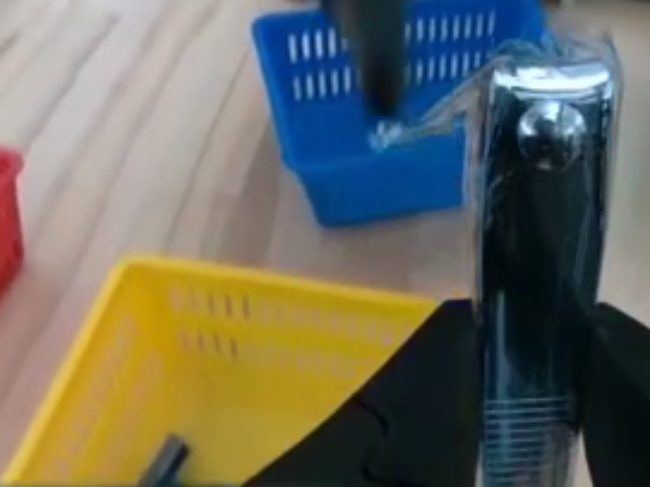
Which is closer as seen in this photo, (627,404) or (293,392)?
(627,404)

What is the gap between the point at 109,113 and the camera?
445 mm

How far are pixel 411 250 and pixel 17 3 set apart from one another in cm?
30.5

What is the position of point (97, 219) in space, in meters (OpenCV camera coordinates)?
(-0.107, -0.012, 0.399)

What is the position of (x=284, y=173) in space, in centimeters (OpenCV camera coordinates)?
(-2.0, -3.7, 41.2)

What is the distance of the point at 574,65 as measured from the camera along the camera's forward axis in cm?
8.1

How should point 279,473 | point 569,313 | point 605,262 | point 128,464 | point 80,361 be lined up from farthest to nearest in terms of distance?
point 605,262 → point 128,464 → point 80,361 → point 569,313 → point 279,473

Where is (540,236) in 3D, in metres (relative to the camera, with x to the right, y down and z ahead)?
(0.025, -0.001, 0.086)

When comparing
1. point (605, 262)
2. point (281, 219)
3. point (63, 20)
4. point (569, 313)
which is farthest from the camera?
point (63, 20)

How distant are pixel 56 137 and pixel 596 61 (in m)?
0.393

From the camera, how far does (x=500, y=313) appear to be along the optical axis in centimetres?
9.2

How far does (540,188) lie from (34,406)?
0.298 m

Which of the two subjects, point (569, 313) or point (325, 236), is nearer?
point (569, 313)

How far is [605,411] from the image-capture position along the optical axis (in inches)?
3.31

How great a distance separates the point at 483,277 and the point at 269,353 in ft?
0.807

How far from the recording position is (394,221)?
1.276 feet

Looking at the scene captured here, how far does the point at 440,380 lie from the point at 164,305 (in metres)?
0.252

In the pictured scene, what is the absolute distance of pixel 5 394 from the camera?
342 mm

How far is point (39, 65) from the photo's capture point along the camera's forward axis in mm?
471

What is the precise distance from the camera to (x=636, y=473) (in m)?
0.075

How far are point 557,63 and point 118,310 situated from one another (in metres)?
0.251

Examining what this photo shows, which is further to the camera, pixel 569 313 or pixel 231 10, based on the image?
pixel 231 10

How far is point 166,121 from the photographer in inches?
17.31
